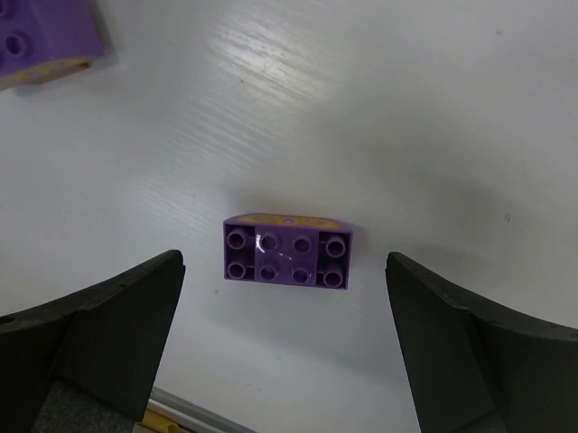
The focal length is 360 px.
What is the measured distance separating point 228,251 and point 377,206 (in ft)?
0.256

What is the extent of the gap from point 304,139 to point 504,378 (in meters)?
0.133

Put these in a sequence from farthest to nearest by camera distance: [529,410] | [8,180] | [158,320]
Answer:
1. [8,180]
2. [158,320]
3. [529,410]

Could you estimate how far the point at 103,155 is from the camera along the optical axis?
18.7cm

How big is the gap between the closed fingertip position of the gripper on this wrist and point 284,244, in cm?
1.8

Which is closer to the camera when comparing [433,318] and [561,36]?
[433,318]

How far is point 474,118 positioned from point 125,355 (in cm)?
16.9

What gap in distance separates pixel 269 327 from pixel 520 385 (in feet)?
0.529

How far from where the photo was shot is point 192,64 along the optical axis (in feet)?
0.555

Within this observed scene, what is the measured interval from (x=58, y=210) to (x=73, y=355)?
15.2 centimetres

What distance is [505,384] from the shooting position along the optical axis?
64 mm

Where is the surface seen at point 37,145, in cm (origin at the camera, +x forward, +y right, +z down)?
(18.9, -14.0, -3.7)

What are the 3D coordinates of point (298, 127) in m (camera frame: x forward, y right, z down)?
(0.173, 0.001, -0.042)

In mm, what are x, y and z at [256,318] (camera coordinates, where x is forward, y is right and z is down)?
(207, -23, 61)

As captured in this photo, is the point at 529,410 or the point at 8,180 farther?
the point at 8,180

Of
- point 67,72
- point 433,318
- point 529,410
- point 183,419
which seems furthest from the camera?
point 183,419

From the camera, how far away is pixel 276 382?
21.9cm

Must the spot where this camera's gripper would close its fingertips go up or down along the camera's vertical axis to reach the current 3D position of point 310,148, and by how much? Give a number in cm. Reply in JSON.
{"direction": "up", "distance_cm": 5.1}

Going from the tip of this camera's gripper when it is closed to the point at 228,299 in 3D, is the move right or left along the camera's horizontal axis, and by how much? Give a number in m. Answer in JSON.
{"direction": "left", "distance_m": 0.033}

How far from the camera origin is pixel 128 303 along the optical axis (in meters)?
0.102

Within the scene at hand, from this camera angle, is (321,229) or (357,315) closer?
(321,229)

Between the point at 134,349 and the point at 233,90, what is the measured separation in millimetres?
121

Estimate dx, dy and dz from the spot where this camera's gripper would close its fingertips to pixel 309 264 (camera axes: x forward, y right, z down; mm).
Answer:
(20, 12, 5)

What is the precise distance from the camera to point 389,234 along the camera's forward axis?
0.184m

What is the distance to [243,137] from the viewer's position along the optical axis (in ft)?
0.581

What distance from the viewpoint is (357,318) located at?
0.656 ft

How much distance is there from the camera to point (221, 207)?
18.9 centimetres
